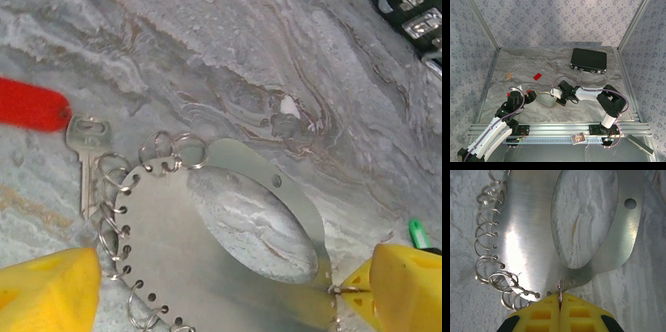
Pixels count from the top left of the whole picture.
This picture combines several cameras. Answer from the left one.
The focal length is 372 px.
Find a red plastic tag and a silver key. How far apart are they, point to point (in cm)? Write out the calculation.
Red plastic tag: pixel (13, 101), depth ≈ 17.4 cm
Silver key: pixel (87, 150), depth ≈ 19.2 cm
Gap across the image ≈ 3.8 cm
Depth gap = 19.2 - 17.4 = 1.8 cm
Total distance = sqrt(gap across the image^2 + depth gap^2) = sqrt(3.8^2 + 1.8^2) = 4.2 cm
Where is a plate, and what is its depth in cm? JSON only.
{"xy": [205, 278], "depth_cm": 21.0}
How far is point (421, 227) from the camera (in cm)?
35.7
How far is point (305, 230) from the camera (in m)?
0.268
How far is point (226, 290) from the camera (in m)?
0.215
